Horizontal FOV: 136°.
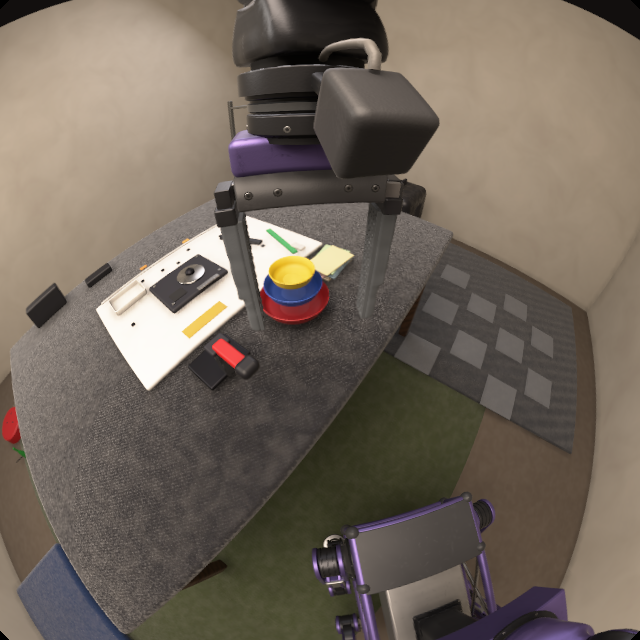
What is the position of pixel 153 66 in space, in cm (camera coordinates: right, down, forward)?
(-139.7, -212.7, 120.9)

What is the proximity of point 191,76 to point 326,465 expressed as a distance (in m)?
3.16

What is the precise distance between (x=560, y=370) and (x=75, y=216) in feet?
12.72

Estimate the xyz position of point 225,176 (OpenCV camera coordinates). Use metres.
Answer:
(-1.049, -1.592, 2.568)

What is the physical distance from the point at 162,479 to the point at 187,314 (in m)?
0.44

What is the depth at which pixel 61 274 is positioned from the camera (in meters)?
1.52

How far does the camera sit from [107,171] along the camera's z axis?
4.891 ft

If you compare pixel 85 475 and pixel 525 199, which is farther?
pixel 525 199

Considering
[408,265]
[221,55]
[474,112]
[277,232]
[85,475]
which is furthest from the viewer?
[221,55]

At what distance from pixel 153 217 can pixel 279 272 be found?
225.5 cm

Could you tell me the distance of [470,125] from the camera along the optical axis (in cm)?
157.2

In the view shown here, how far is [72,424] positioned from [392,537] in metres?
0.84

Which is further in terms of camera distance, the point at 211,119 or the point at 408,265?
the point at 211,119

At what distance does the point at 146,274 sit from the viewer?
32.15 inches

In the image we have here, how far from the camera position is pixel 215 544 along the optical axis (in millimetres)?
343

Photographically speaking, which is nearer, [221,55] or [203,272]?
[203,272]

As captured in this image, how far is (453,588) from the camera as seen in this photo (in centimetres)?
36.0

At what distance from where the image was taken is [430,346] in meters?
1.49

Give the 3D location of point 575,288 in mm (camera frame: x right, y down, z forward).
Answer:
(2449, -302, 1740)

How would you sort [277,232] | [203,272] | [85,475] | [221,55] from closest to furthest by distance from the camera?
[85,475] → [203,272] → [277,232] → [221,55]

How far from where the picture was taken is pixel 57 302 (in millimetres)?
705

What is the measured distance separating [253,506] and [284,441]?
0.478 ft

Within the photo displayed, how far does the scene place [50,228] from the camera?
1.27 m
